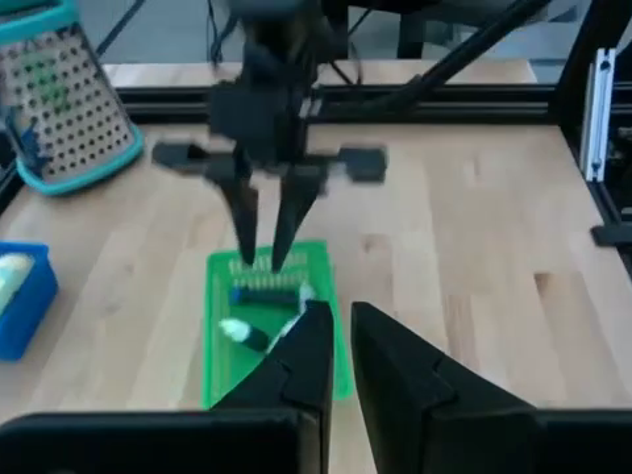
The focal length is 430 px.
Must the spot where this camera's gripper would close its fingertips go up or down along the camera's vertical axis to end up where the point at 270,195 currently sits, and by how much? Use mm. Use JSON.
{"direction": "up", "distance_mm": 71}

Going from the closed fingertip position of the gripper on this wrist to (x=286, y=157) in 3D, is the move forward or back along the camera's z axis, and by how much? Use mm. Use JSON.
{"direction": "forward", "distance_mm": 209}

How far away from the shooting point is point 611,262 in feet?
1.45

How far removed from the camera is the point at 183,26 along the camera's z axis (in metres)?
2.51

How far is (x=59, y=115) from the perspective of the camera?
47.4 centimetres

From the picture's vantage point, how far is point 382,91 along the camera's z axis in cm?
62.2

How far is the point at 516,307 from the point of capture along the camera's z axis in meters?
0.41

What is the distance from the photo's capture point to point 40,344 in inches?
15.99

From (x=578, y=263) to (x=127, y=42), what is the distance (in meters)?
2.67

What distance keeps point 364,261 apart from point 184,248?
7.92 inches

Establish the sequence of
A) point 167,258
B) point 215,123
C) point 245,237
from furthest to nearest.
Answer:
point 167,258 → point 245,237 → point 215,123

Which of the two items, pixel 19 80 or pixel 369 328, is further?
pixel 19 80

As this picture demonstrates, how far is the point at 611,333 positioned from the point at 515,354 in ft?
0.30

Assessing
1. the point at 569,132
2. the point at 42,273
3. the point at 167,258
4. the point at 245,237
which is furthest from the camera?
the point at 569,132

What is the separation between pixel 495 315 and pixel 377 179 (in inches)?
7.54

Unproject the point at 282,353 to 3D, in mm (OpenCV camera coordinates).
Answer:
(-6, 21, 76)

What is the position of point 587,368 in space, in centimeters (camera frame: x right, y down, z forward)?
(23.5, 11.3, 37.4)

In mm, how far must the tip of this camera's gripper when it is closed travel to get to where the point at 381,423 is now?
34

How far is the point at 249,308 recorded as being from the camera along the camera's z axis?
1.380ft

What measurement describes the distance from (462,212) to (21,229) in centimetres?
52.9

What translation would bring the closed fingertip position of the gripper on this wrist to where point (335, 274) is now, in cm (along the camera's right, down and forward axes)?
(1.4, 1.9, 33.8)

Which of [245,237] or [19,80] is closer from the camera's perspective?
[245,237]

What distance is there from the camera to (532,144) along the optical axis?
1.854 feet

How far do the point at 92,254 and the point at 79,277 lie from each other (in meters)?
0.03

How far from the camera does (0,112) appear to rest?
455 millimetres

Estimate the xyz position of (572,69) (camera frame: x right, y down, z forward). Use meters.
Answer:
(0.316, -0.207, 0.538)

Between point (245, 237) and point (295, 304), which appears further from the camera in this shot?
point (295, 304)
